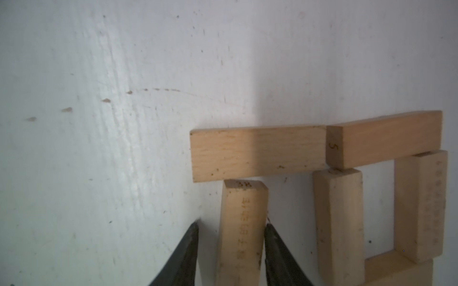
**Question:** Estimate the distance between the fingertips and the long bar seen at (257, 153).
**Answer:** 1.9 inches

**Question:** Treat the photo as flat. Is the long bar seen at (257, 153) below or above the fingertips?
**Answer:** above

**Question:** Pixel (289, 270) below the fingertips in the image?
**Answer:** yep

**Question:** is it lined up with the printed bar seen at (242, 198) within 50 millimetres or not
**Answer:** yep

